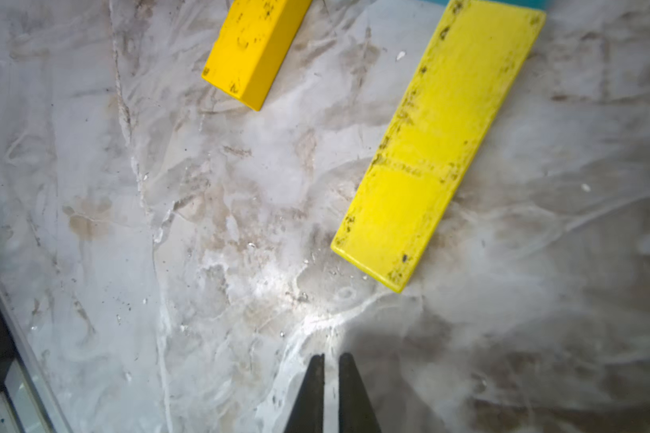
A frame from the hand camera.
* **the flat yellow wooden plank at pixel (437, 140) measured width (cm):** 2.8
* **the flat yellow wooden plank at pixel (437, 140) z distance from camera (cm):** 8.5
